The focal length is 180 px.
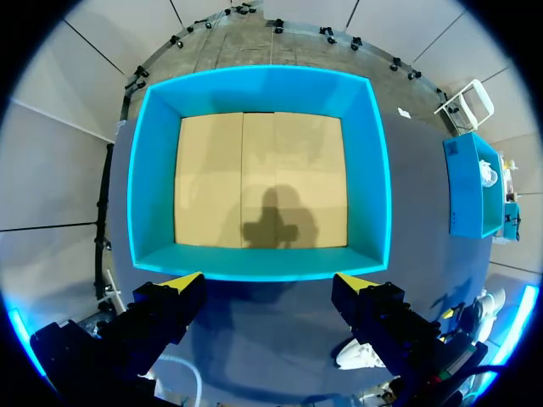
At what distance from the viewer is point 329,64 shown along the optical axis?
1.062 metres

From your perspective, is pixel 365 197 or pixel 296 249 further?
pixel 296 249

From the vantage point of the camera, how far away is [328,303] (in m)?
0.345

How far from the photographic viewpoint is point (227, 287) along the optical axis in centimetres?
34.4

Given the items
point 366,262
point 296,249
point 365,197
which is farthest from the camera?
point 296,249

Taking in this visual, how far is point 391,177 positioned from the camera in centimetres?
34.7

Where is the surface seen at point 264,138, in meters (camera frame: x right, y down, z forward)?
(-0.011, -0.138, 0.340)

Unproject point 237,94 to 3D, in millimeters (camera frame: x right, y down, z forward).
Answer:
(-57, -203, 272)

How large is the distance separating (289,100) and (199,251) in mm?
325

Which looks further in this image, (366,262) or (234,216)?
(234,216)

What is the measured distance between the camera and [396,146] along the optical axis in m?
0.347

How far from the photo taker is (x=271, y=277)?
20.4 centimetres

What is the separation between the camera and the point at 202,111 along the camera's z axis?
322 mm

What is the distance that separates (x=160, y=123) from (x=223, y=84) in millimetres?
136

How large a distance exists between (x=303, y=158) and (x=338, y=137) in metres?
0.096

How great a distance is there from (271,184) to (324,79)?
21.6cm

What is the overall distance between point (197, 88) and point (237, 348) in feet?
1.875

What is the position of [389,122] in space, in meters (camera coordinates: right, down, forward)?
(0.308, -0.219, 0.347)

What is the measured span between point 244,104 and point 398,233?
0.446 meters

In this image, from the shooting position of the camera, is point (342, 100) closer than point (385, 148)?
No

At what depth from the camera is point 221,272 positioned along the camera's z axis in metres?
0.210

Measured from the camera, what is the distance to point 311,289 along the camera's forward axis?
0.345 meters

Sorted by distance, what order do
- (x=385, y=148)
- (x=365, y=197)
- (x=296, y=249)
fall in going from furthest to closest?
(x=296, y=249)
(x=365, y=197)
(x=385, y=148)
